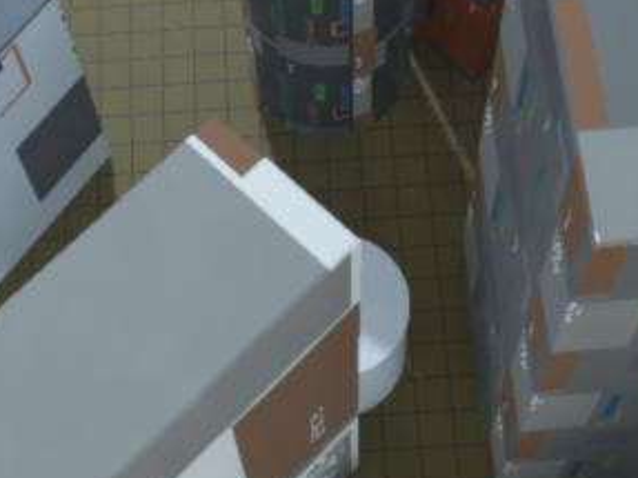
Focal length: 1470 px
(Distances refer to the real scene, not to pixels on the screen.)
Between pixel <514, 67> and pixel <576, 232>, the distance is 2.5 in.
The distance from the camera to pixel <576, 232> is 10.4 in.
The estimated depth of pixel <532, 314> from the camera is 12.8 in.
